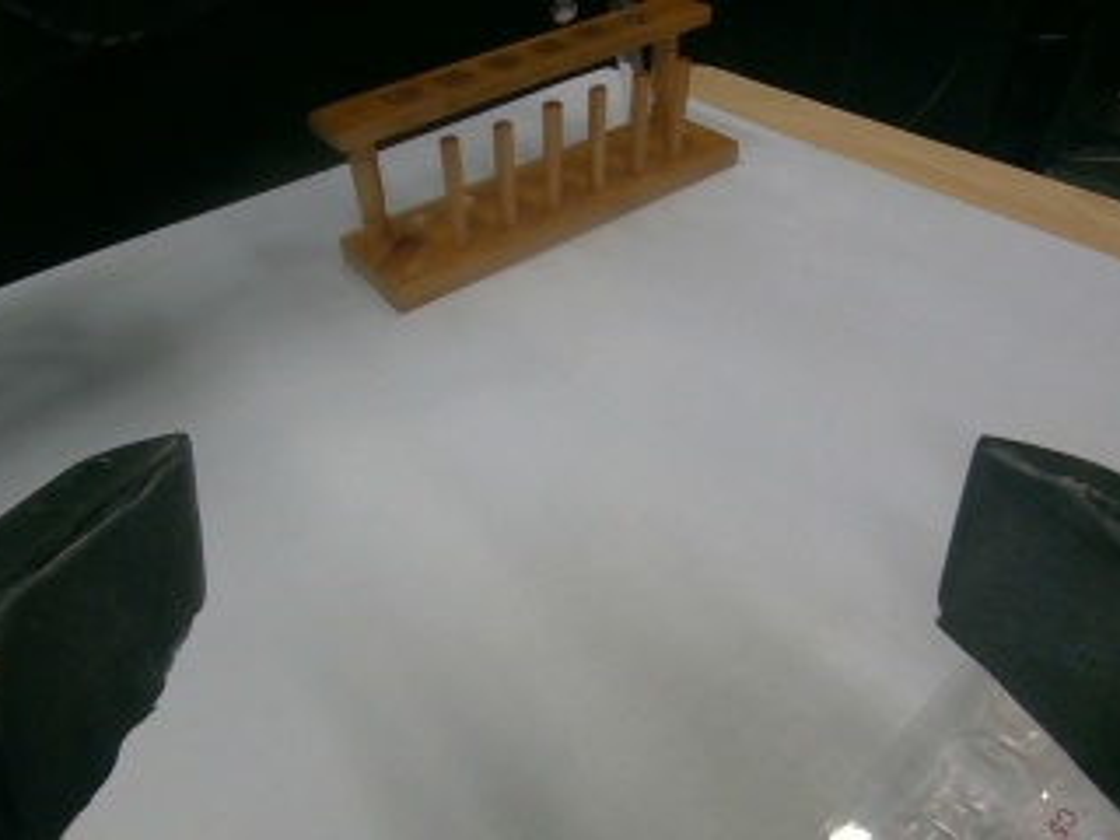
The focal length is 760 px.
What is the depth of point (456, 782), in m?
0.22
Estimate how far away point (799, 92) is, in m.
1.46
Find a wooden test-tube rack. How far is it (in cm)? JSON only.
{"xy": [425, 250], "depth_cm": 40.1}
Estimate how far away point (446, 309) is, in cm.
38.5
